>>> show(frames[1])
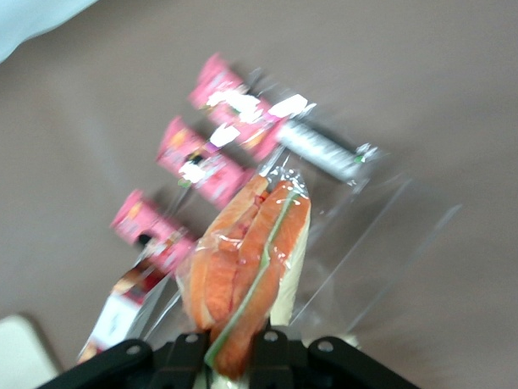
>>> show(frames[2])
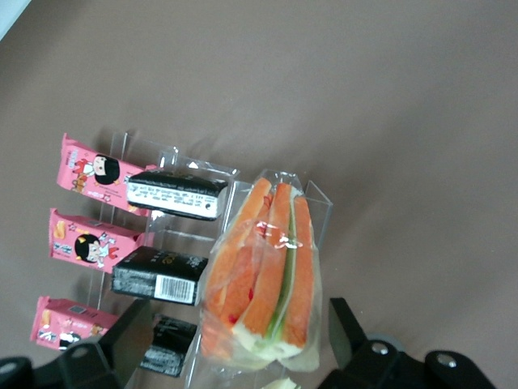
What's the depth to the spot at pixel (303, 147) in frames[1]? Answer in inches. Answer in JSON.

{"answer_in": 11.2}

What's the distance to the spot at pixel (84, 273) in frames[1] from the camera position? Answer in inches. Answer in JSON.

{"answer_in": 20.8}

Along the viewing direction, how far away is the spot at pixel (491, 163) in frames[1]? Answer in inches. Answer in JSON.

{"answer_in": 15.1}

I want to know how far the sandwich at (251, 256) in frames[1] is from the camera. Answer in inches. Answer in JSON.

{"answer_in": 5.4}

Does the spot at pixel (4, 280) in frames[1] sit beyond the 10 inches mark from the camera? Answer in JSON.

{"answer": true}

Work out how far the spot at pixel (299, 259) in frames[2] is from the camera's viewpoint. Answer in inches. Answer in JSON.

{"answer_in": 6.3}

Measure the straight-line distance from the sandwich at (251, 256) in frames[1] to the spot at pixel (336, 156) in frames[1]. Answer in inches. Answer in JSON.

{"answer_in": 6.7}

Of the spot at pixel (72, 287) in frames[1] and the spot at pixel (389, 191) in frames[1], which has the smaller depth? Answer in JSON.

{"answer": "spot at pixel (389, 191) in frames[1]"}

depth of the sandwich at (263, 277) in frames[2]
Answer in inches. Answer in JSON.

{"answer_in": 5.9}

